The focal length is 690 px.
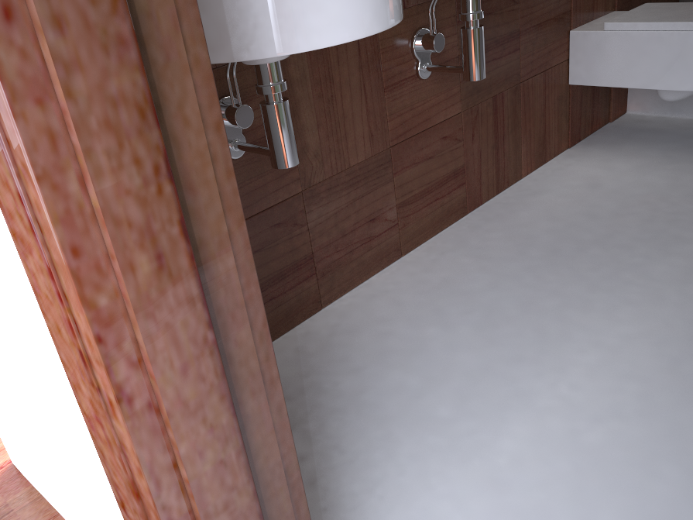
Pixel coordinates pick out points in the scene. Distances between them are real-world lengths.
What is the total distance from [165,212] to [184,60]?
119 mm

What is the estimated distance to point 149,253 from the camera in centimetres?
50

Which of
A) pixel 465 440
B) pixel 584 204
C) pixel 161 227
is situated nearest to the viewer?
pixel 161 227

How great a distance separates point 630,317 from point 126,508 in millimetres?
1214

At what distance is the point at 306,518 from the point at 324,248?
954mm

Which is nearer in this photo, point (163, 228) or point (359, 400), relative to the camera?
point (163, 228)

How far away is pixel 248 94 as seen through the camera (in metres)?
1.39

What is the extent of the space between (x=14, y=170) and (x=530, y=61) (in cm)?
196

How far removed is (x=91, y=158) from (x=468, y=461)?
930 millimetres

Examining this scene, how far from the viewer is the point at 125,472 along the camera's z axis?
1.89 ft

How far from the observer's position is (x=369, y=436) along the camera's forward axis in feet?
4.20

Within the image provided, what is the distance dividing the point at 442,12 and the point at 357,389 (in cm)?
101

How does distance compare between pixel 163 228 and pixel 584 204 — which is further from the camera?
pixel 584 204

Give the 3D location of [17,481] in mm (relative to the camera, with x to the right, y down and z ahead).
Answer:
(-625, 421, 1289)

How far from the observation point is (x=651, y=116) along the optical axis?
2.67 meters

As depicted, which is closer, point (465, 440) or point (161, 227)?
point (161, 227)

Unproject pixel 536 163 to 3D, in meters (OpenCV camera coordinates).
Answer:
(0.64, -0.33, 2.34)

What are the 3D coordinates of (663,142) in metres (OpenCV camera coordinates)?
(1.10, -0.41, 2.42)

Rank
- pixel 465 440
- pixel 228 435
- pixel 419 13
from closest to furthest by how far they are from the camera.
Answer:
pixel 228 435 → pixel 465 440 → pixel 419 13

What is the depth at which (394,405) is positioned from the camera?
1.35 meters

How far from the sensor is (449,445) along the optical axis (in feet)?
4.05

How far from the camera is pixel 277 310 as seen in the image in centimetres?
160

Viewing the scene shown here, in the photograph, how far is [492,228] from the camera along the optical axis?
1995 millimetres
